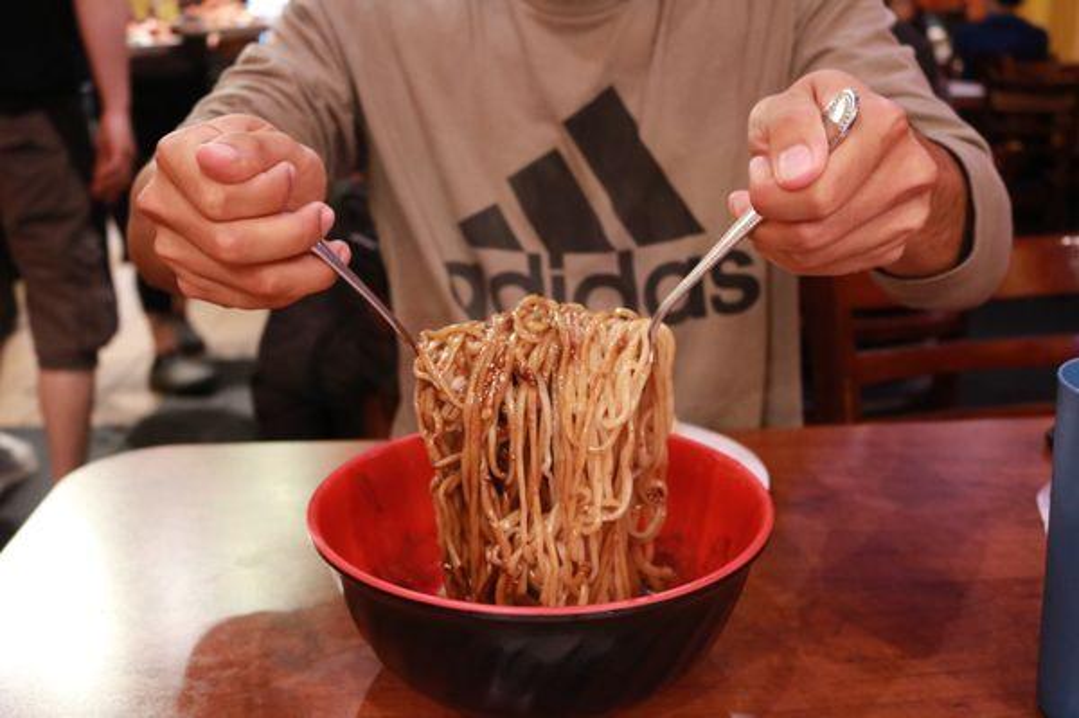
the bowl rim near (540, 610) distance from viewpoint (cm) ... 67
estimated 3D distance, the bowl rim near (540, 610) to pixel (979, 240) (cm) ... 41
pixel (245, 517) to pixel (432, 418) depth separation (cm) ... 15
pixel (991, 198) depth (cm) ... 96
pixel (979, 240) distance to camera (cm) ... 96
